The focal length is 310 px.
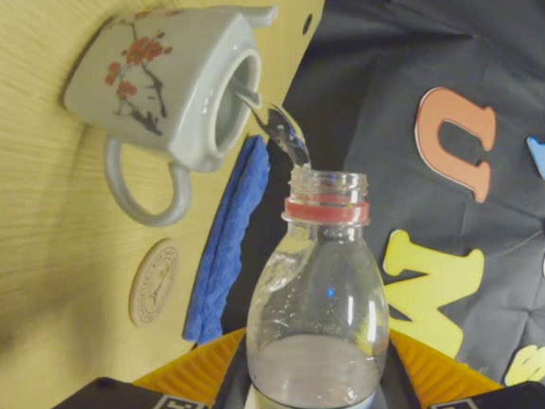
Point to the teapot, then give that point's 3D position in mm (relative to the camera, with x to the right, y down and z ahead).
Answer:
[167, 83], at (-31, -38, 76)

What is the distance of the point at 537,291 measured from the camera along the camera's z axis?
2.140ft

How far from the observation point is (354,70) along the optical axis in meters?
0.743

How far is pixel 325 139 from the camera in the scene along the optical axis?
27.82 inches

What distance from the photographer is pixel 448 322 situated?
62.9cm

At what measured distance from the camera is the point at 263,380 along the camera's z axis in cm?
10.4

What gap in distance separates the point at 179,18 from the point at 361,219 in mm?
105

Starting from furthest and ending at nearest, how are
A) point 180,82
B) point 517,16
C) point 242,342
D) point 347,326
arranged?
point 517,16 → point 242,342 → point 347,326 → point 180,82

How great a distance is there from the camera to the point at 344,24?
76.1 cm

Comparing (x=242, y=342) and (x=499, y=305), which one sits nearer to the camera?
(x=242, y=342)

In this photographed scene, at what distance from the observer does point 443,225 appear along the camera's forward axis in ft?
2.273

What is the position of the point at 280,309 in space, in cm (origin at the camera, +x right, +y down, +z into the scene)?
(0.2, 4.4, 10.5)

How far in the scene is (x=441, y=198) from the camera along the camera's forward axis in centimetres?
70.7

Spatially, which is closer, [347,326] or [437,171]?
[347,326]

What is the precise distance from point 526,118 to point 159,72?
4.057 feet

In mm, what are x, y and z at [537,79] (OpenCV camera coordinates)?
(1065, -596, 760)

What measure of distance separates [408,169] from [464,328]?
52.5cm

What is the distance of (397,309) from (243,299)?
0.369 metres
